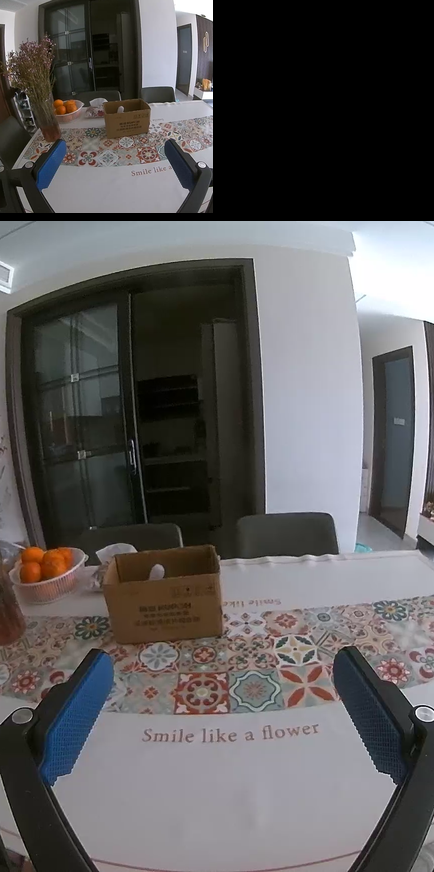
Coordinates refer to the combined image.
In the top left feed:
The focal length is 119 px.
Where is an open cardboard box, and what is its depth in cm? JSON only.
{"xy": [127, 119], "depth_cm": 58.4}
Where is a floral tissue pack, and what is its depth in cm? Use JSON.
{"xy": [95, 110], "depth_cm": 81.9}
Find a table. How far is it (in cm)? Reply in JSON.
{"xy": [117, 193], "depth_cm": 34.2}
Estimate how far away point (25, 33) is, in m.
1.065
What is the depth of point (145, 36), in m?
1.458
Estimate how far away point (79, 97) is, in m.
0.992
